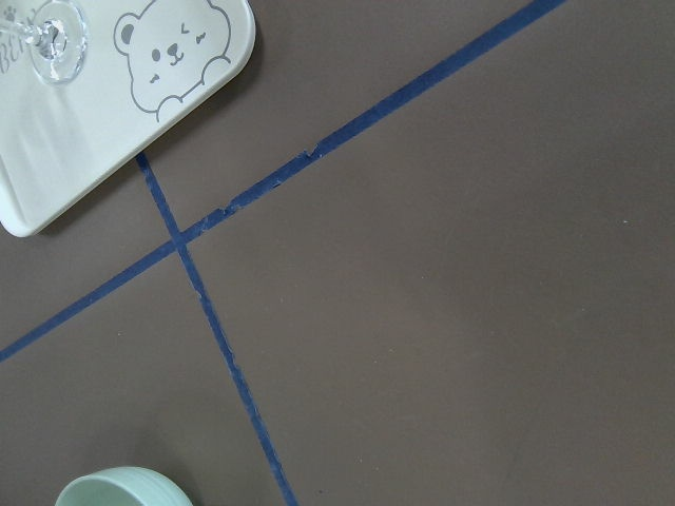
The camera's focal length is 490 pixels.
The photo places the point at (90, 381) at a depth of 437 millimetres.
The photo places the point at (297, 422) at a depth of 352 millimetres.
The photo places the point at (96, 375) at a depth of 433 millimetres.
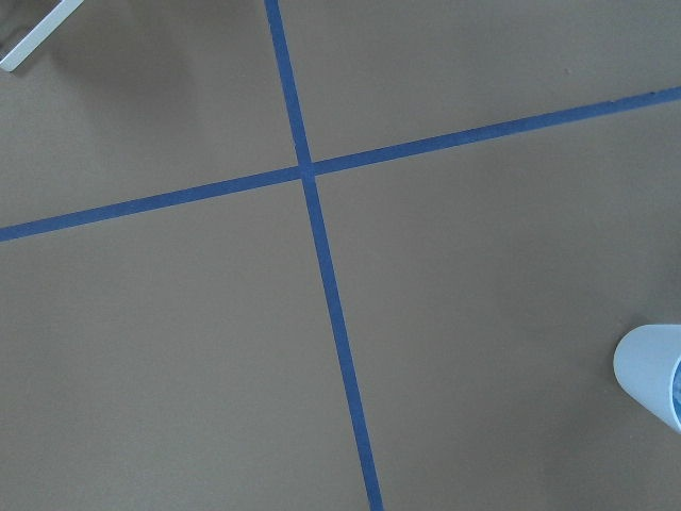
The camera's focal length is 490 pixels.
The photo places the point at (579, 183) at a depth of 369 millimetres.
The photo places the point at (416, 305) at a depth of 371 millimetres.
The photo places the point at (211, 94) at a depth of 371 millimetres.
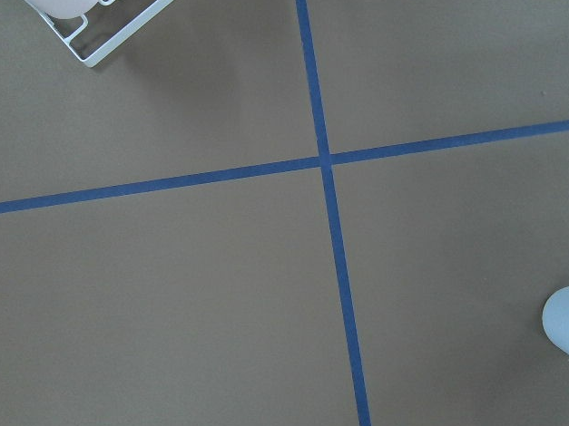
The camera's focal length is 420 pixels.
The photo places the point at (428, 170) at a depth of 383 millimetres.
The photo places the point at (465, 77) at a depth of 387 millimetres.
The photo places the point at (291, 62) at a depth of 392 millimetres.
